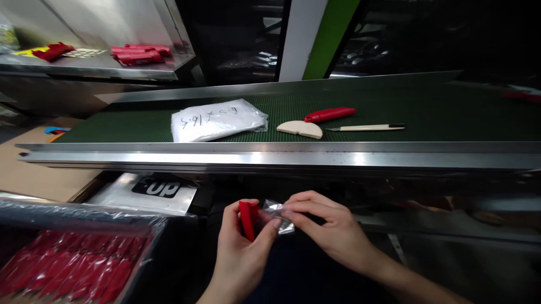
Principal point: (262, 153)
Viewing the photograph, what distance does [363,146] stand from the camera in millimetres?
255

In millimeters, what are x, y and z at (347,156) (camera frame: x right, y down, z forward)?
(160, 8, 252)

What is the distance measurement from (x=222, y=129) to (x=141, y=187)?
0.48 metres

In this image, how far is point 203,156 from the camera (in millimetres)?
283

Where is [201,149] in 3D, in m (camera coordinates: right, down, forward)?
(-0.132, -0.010, 0.290)

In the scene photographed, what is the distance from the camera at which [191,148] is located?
289mm

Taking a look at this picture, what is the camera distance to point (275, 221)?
18.8 centimetres

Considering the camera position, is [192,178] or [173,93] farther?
[173,93]

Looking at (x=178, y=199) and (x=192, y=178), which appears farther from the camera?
(x=178, y=199)

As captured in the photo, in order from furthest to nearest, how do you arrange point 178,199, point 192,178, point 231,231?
point 178,199 > point 192,178 > point 231,231

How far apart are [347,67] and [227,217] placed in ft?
3.57

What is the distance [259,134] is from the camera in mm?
325

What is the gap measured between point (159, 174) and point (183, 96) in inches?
16.25

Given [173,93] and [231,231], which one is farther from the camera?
[173,93]

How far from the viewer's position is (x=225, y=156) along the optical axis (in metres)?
0.28

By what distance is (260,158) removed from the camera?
275mm

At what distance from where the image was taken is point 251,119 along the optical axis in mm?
332

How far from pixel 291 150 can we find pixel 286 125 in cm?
9.1

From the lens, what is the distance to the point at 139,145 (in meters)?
0.29

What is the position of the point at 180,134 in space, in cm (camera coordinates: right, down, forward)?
(-19.4, -6.0, 31.9)

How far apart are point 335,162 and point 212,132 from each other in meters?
0.27

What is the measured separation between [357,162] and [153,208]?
0.61 metres

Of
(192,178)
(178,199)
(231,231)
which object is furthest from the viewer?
(178,199)
